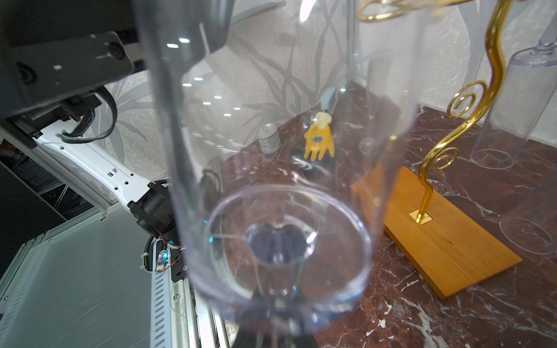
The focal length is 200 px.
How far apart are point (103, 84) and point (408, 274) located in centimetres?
42.3

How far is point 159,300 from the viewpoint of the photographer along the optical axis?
39.6 cm

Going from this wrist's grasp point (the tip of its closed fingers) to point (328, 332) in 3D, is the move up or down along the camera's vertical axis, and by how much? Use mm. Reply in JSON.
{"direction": "down", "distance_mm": 170}

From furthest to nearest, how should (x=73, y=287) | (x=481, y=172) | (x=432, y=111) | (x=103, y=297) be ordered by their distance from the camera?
1. (x=432, y=111)
2. (x=73, y=287)
3. (x=103, y=297)
4. (x=481, y=172)

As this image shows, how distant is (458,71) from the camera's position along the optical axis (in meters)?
0.51

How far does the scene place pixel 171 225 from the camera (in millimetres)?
416

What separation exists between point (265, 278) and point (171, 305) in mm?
251

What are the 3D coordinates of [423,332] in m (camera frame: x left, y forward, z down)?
(-0.207, 0.267, 0.201)

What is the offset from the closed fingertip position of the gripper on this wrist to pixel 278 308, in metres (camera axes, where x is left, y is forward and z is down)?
(-0.009, 0.217, 0.148)

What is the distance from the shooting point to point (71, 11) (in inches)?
3.68

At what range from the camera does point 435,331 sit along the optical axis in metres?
0.26

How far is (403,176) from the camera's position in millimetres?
416

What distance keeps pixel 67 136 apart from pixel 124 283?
311 mm

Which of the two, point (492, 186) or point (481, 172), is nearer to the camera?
point (492, 186)

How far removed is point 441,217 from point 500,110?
1.182 ft

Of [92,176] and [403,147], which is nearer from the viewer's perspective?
[92,176]

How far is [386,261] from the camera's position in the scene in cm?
33.7

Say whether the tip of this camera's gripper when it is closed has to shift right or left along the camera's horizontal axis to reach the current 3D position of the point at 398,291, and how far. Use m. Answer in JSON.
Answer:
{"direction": "right", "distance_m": 0.197}

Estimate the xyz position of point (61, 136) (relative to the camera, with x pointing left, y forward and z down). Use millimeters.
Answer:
(365, 337, -63)

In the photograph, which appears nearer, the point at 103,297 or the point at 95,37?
the point at 95,37

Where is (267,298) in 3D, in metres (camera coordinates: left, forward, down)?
(0.007, 0.314, 0.186)

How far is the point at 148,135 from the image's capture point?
63.9 centimetres

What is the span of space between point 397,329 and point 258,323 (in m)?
0.32

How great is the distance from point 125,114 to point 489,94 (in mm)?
776

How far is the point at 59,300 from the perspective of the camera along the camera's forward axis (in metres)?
0.46

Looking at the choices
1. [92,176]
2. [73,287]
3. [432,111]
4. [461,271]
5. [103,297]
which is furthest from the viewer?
[432,111]

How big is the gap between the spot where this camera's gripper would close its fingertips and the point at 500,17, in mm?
262
